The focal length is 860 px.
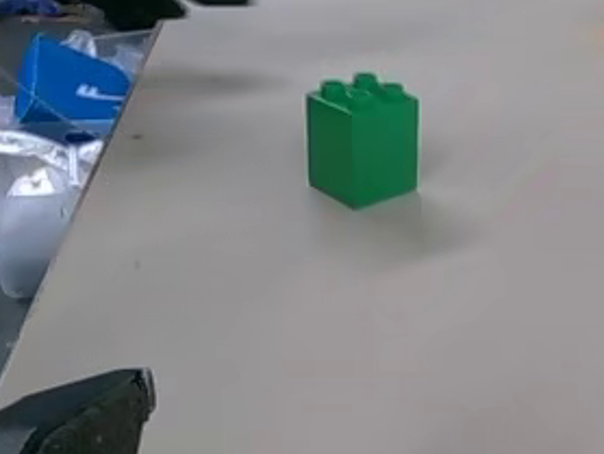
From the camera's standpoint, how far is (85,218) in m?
0.342

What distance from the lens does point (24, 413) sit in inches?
3.29

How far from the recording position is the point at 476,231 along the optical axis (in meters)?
0.318

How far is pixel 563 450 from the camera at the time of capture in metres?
0.208

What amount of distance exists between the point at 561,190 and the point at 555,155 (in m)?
0.035

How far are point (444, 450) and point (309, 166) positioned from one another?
0.550ft

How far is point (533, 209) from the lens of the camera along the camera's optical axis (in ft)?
1.092

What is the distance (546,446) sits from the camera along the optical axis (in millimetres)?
210

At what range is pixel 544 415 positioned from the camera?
0.220 m

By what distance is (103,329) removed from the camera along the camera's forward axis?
0.897 feet

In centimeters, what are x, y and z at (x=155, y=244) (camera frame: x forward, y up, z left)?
(32.0, -0.7, 5.2)

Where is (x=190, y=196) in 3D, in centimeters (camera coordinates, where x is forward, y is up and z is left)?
(35.4, 1.2, 4.3)

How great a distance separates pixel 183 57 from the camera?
0.504 m

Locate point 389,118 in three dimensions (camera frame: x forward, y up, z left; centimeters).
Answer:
(33.0, 4.1, -3.4)

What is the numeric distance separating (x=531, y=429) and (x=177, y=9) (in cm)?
31.1
